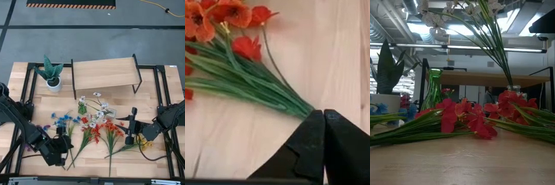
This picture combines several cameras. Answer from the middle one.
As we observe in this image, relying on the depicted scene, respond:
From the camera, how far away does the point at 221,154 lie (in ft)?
0.78

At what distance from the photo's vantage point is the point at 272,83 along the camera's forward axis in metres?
0.24

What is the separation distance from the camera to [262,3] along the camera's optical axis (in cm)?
28.3

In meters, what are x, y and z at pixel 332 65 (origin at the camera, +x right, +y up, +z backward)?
(0.052, 0.025, -0.258)

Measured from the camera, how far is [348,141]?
0.08 metres

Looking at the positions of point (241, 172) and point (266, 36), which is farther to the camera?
point (266, 36)

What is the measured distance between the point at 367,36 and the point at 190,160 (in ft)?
0.65

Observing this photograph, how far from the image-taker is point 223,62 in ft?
0.80

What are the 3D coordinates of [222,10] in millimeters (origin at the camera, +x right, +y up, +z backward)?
(-51, 77, -258)

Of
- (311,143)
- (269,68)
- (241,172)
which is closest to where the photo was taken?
(311,143)

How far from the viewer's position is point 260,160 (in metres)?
0.23

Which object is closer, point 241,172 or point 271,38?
point 241,172

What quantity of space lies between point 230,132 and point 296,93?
66mm

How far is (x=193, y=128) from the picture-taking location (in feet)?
0.81

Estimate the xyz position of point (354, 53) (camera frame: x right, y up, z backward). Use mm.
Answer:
(74, 37, -261)

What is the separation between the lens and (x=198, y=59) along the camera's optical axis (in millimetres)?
245

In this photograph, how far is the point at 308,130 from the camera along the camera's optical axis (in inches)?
3.33

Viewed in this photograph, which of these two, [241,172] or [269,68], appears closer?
[241,172]

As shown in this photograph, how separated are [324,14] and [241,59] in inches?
3.92

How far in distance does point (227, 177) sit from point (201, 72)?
3.66 inches

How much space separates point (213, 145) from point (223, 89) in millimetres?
48

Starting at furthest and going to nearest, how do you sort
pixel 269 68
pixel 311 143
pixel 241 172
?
pixel 269 68, pixel 241 172, pixel 311 143

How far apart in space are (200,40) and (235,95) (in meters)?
0.06
